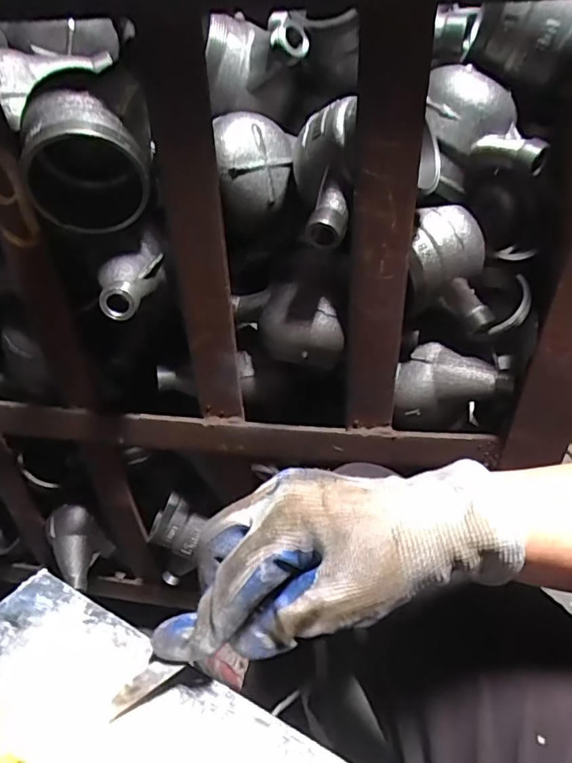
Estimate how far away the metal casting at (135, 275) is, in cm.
38.6
